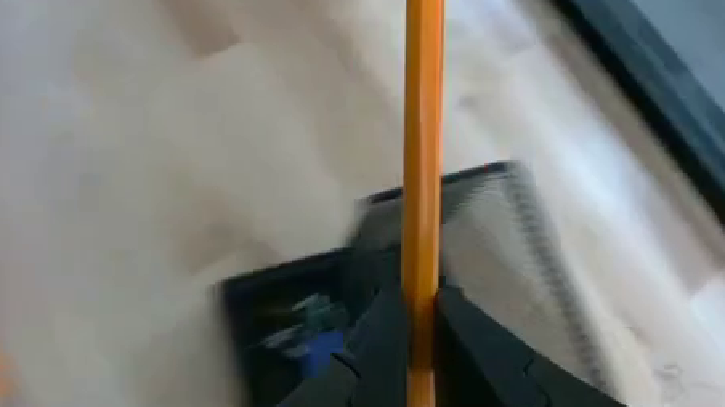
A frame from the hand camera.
Nearer to camera: pixel (x=392, y=137), or the orange pencil?
Answer:
The orange pencil
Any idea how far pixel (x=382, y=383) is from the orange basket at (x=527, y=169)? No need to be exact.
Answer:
Not visible
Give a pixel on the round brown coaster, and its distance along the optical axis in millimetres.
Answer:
Not in this picture
